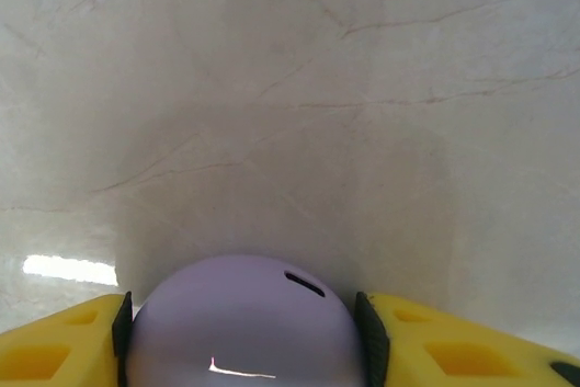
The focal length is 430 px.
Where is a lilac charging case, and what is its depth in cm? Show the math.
Position in the image: (241, 336)
Edge pixels: (133, 336), (357, 336)
Size in pixels = 357 - 133 = 224 px
Actual size ≈ 4.2 cm
Depth = focal length * actual size / size in pixels = 430 * 4.2 / 224 = 8.1 cm
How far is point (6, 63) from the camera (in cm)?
8.4
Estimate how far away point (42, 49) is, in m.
0.083
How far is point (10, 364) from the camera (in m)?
0.068
